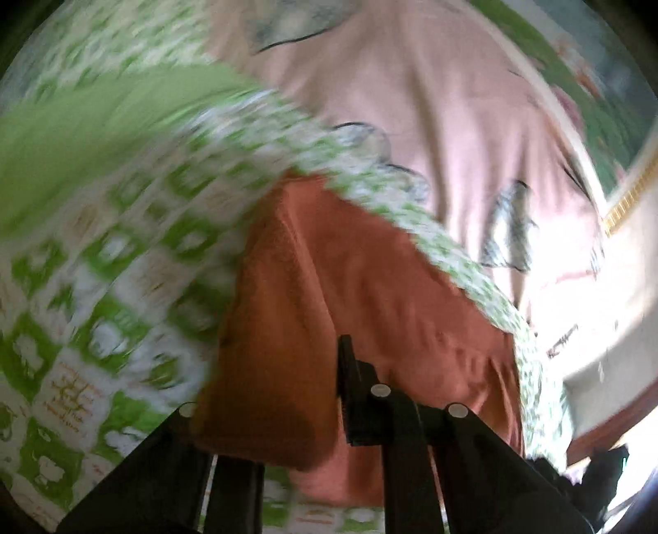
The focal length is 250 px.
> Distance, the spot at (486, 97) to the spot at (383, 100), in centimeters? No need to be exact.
about 17cm
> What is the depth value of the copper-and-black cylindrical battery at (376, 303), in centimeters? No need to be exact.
not in this picture
